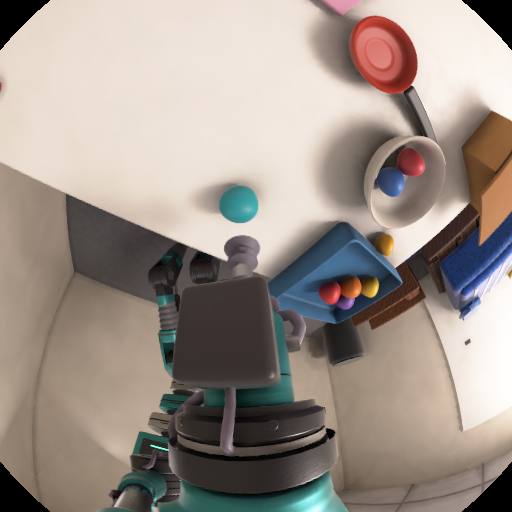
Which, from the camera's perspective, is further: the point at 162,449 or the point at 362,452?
the point at 362,452

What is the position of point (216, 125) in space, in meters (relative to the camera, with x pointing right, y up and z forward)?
(-0.030, 0.099, 0.126)

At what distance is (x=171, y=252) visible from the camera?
866 mm

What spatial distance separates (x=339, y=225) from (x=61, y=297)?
2.087 meters

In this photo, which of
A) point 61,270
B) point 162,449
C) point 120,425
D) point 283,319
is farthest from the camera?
point 61,270

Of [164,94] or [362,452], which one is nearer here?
[164,94]

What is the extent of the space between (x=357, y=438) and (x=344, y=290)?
3.047 m

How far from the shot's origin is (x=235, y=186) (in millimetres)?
156

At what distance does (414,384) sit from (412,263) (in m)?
1.480

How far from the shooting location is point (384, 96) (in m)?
0.102

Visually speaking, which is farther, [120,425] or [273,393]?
[120,425]

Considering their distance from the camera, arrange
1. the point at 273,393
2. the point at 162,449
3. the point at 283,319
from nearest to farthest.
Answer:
the point at 273,393 < the point at 283,319 < the point at 162,449

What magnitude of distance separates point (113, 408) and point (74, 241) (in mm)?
1355

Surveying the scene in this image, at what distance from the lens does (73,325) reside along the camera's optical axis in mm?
1096

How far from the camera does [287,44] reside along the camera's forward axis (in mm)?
79

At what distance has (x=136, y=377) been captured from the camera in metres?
1.223

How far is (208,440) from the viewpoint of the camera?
4.0cm

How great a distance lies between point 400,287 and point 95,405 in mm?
2626

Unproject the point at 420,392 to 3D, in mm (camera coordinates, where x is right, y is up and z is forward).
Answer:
(1923, -1596, 1334)

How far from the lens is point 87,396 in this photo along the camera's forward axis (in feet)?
2.770

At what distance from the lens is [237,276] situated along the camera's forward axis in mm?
110

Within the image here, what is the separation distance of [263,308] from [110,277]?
1.909 metres

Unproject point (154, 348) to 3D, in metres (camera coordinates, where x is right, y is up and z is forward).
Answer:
(-0.917, -0.836, 1.490)
